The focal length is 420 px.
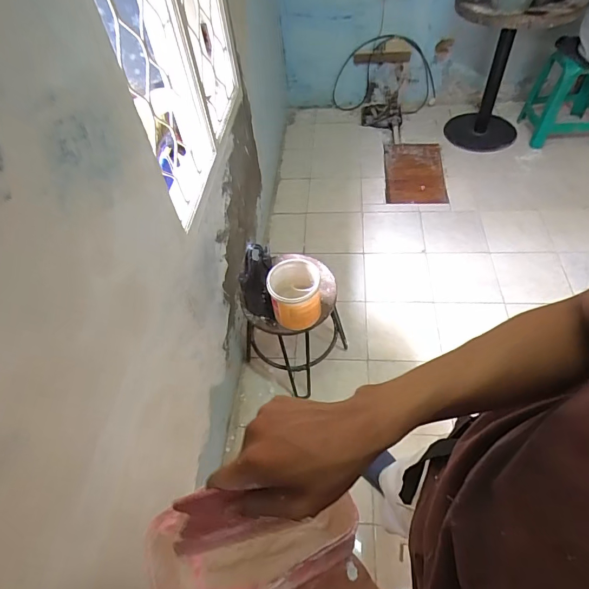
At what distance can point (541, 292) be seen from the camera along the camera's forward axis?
6.324ft

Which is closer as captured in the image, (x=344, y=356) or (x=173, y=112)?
(x=173, y=112)

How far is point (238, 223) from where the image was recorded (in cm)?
172.9

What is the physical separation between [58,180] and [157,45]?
70.2 centimetres

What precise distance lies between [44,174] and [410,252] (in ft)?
5.615

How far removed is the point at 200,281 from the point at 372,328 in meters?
0.852

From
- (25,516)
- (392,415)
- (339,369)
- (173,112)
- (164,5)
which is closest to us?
(392,415)

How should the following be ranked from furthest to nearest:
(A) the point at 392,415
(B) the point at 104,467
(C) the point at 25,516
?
(B) the point at 104,467
(C) the point at 25,516
(A) the point at 392,415

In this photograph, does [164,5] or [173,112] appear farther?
[173,112]

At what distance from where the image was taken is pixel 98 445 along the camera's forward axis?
834 millimetres

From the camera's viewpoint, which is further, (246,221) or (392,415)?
(246,221)

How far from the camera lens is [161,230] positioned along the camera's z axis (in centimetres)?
101.3

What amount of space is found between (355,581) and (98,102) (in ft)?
2.653

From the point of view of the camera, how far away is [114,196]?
802 millimetres

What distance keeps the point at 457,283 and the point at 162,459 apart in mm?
1489

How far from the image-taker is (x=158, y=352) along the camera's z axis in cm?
105.4

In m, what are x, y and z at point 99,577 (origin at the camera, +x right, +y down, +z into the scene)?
(-0.353, 0.513, 0.755)

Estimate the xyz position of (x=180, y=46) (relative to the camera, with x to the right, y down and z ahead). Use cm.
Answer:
(-32.4, -70.2, 117.6)

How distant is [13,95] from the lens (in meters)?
0.551

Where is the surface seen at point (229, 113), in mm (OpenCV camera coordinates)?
(-249, -696, 1604)

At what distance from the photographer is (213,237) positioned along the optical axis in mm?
1394

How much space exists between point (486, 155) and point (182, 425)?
236.4cm

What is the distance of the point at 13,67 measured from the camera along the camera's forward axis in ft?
1.818
